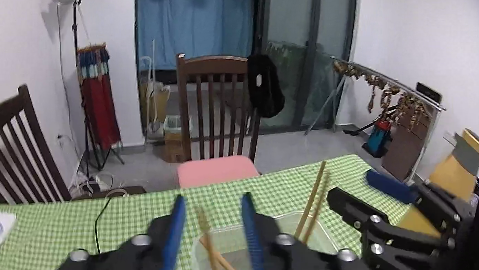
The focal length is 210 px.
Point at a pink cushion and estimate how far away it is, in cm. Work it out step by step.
Position in the image: (201, 172)
Opposite edges: (177, 176), (253, 165)
Span in pixels = sqrt((253 - 177)**2 + (176 - 165)**2) = 77 px
True span ~ 36.4 cm
Distance = focal length * true span / span in pixels = 210 * 36.4 / 77 = 99.3 cm
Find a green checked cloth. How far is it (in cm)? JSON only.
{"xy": [46, 231], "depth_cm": 32.8}
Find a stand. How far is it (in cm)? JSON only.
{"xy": [98, 166], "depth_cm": 157.6}
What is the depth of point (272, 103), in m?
0.93
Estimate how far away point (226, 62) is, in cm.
84.2
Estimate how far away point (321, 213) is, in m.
0.43
